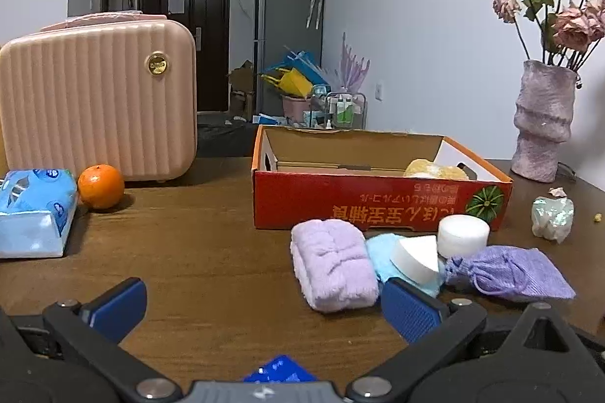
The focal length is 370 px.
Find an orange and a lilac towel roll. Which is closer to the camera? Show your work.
Orange: at (100, 184), depth ~ 43.1 cm
Lilac towel roll: at (334, 269), depth ~ 28.1 cm
Depths: 28.1 < 43.1
Closer: lilac towel roll
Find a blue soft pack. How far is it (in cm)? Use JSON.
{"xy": [26, 220], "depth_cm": 31.8}
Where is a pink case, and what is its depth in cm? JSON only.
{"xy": [82, 100], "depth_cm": 45.3}
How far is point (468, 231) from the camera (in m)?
0.34
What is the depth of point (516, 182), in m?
0.59
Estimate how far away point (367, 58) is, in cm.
203.7
